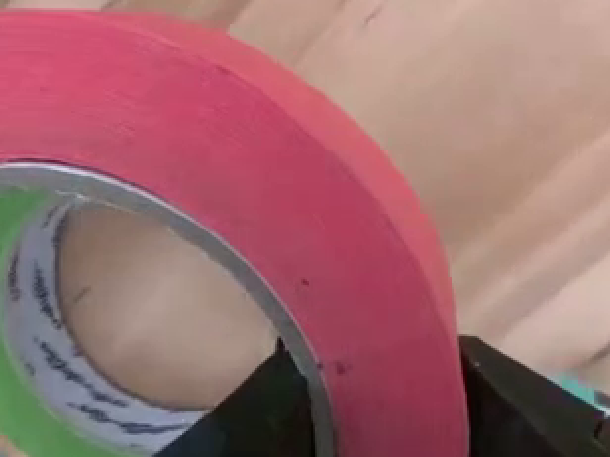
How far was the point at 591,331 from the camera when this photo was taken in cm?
17.4

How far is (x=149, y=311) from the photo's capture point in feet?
0.658

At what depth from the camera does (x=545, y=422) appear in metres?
0.071

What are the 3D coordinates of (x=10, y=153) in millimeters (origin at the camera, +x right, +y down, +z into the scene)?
(-34, -9, 77)

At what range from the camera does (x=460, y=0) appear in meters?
0.162

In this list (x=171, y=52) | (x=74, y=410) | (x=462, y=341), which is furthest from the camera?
(x=74, y=410)

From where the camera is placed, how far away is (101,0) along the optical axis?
181 mm

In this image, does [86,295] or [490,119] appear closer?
[490,119]

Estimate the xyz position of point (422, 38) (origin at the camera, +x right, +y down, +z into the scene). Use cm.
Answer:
(3.0, -4.9, 16.6)

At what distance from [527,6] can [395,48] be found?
0.112 ft

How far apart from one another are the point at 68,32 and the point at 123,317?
0.470 feet

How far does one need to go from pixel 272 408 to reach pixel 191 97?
3.7 cm

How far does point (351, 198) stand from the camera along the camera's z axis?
73 mm

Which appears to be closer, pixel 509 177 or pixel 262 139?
pixel 262 139

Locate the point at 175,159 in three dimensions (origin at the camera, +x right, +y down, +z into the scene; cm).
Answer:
(-1.5, -0.8, 7.4)

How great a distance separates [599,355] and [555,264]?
30mm

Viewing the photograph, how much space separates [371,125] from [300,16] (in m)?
0.034

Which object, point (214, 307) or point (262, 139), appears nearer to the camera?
point (262, 139)

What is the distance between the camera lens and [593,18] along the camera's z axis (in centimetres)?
15.7

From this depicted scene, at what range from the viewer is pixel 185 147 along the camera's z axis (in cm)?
7.4

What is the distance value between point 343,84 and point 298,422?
115 mm

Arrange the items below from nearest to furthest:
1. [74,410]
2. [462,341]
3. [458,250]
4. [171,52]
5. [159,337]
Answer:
1. [171,52]
2. [462,341]
3. [74,410]
4. [458,250]
5. [159,337]

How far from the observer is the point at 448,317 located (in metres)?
0.081
